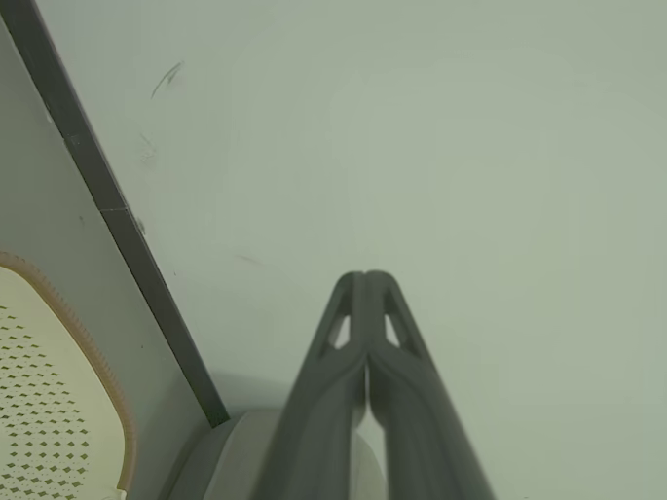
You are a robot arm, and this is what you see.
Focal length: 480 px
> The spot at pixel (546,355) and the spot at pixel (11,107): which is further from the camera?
It would be the spot at pixel (546,355).
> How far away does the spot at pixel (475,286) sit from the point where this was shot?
Looks like 63 cm.
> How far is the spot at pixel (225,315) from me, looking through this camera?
I'd estimate 76 cm.
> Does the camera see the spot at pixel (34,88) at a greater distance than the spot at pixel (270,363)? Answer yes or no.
no
